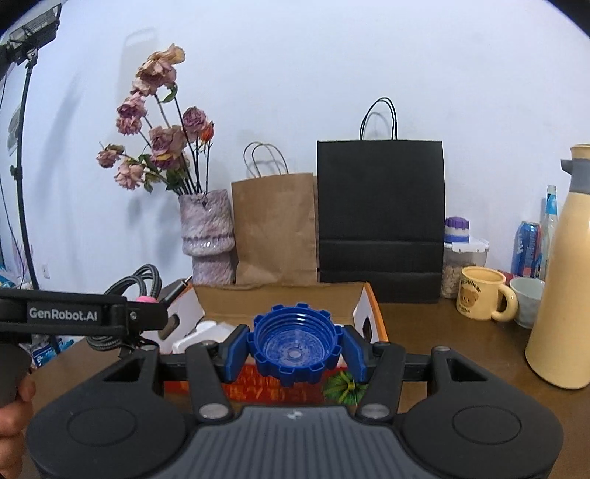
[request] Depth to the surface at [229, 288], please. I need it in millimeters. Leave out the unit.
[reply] 497
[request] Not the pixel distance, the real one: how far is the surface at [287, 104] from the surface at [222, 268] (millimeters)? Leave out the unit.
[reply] 436
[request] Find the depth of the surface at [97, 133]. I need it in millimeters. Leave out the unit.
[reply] 745
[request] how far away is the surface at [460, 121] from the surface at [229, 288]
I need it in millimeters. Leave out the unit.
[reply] 636
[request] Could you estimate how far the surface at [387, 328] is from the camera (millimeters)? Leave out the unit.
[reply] 443
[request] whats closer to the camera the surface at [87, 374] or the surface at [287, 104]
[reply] surface at [87, 374]
